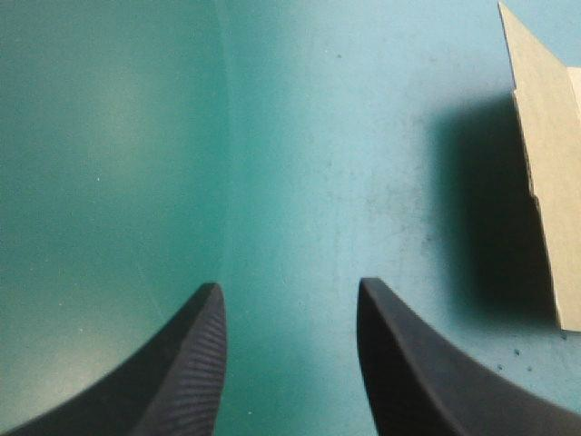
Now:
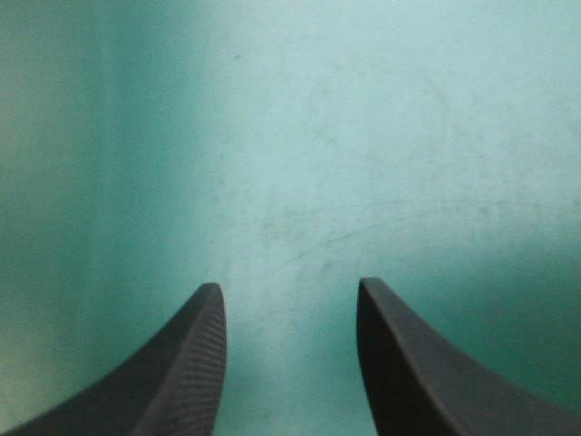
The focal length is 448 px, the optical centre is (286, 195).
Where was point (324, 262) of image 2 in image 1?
[425, 235]
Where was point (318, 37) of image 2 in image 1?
[413, 34]
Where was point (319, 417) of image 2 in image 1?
hidden
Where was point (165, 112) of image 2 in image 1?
[280, 107]
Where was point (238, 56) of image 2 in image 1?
[340, 56]
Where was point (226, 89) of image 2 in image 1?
[331, 85]
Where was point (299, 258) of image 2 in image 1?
[401, 231]
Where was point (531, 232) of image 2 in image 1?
out of view
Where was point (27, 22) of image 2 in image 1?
[169, 39]
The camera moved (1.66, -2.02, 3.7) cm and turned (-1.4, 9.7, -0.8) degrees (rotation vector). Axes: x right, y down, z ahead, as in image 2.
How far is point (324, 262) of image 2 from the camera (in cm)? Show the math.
In image 1: (425, 235)
Lens distortion: small
Without the rotation = (425, 235) rotated by (1.4, -9.7, 0.8) degrees = (345, 224)
Parallax in y = 224 − 262 = -38 px
Pixels from centre = 224 − 195 = 29 px
Depth = (focal length × move down − pixels from centre × move ahead) ÷ parallax = (448 × (-2.02) − 29 × 3.7) ÷ (-38) = (-904.96 − 107.3) ÷ (-38) = -1012.26 ÷ (-38) = 26.6 cm
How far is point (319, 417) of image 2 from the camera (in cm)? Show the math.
In image 1: hidden, so can't triangulate
Estimated depth ≈ 23.6 cm
